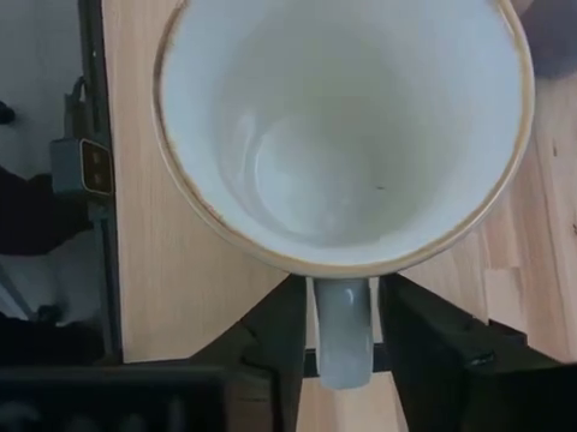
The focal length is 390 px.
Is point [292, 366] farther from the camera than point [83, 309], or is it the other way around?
Point [83, 309].
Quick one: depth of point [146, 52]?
222mm.
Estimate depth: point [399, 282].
94mm.
